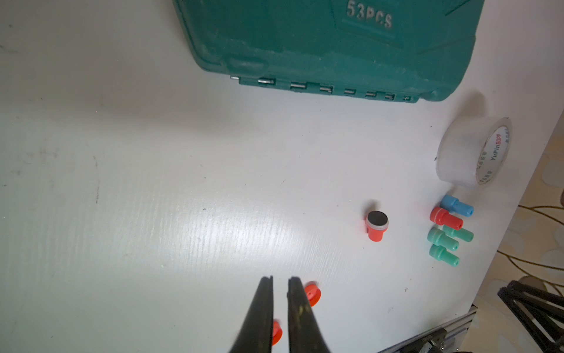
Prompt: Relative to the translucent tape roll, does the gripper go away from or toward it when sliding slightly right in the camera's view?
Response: Toward

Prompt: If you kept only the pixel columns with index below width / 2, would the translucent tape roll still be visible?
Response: No

